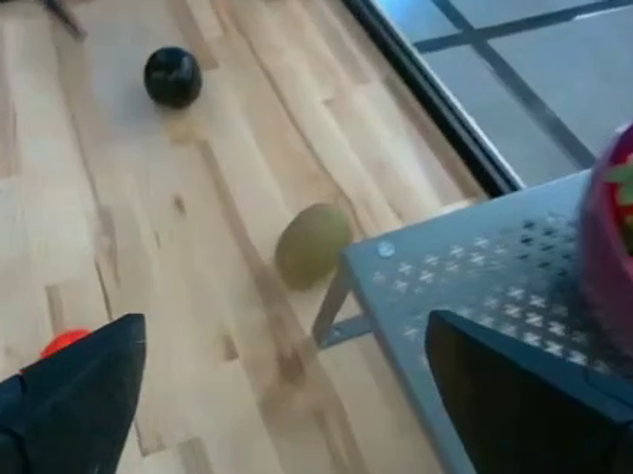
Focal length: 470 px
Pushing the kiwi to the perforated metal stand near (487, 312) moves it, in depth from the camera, closer
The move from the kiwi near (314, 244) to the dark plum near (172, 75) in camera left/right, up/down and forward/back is 0.12 meters left, 0.17 meters up and 0.09 meters forward.
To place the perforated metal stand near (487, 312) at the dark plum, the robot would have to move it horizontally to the left in the image.
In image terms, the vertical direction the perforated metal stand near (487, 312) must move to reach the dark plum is up.
